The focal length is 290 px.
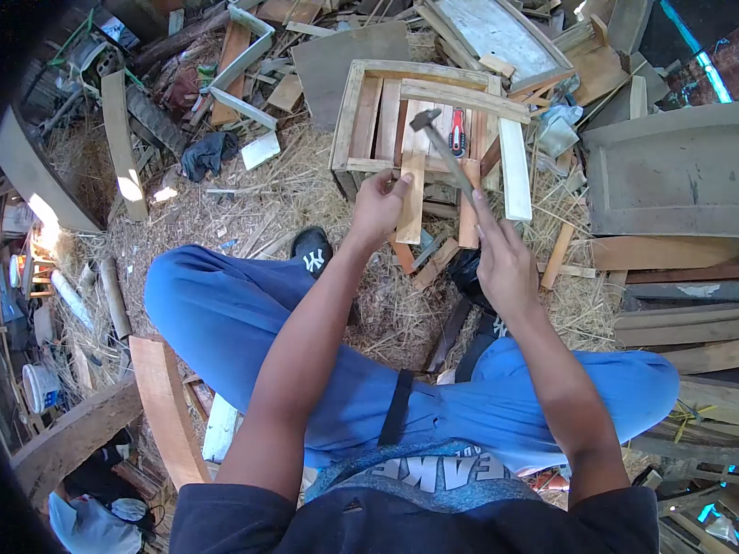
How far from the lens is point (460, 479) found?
0.241 m

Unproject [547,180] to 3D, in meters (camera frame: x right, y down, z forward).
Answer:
(0.492, -0.280, 0.657)

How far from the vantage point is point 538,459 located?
33.9 cm

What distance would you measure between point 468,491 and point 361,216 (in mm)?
357

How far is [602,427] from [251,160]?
98.6 cm

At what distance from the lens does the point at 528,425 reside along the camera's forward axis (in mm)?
345

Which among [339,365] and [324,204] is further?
[324,204]

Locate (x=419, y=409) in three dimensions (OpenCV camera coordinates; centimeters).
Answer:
(7.3, 20.4, 40.0)

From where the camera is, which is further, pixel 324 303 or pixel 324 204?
pixel 324 204

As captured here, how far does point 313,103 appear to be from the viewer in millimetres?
665

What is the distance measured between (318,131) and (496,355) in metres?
0.760

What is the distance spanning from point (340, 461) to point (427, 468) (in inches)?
5.68

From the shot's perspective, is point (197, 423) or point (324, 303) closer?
point (324, 303)

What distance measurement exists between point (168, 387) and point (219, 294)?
20.8 centimetres

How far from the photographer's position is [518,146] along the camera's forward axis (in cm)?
25.4

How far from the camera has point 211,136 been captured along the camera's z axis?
2.401ft

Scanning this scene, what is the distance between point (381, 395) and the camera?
0.399 meters

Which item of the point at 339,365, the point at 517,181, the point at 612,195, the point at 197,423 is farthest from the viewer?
the point at 197,423

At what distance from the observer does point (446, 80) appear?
1.440 feet

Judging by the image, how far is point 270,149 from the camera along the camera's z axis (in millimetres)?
745

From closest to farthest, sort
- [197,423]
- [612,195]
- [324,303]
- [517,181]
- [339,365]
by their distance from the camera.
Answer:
[517,181] < [324,303] < [339,365] < [612,195] < [197,423]

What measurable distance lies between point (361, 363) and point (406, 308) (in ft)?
1.041

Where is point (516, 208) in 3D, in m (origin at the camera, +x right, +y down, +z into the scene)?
(0.139, -0.068, 0.240)
